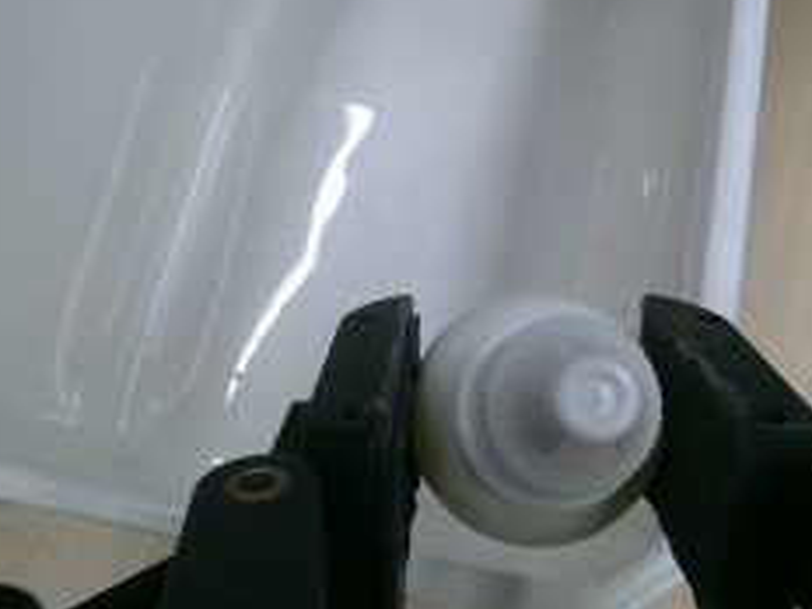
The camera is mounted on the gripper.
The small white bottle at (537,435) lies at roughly 8.1 cm from the camera.
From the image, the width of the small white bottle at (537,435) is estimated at 2.8 cm.
